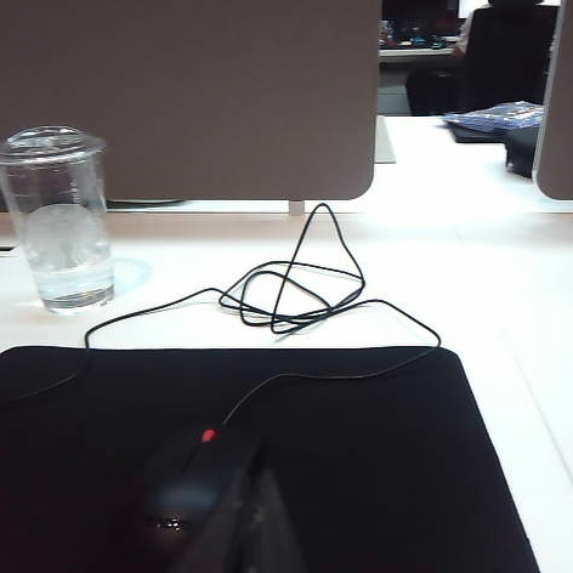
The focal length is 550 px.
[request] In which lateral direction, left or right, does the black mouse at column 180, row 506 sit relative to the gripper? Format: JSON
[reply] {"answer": "left"}
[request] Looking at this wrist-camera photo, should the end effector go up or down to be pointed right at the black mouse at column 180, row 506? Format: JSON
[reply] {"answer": "down"}
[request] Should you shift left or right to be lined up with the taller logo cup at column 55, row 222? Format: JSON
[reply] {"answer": "left"}
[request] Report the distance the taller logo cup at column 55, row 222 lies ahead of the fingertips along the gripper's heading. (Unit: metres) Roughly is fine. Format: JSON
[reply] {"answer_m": 0.35}
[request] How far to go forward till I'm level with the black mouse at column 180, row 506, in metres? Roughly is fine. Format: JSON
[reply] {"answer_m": 0.11}
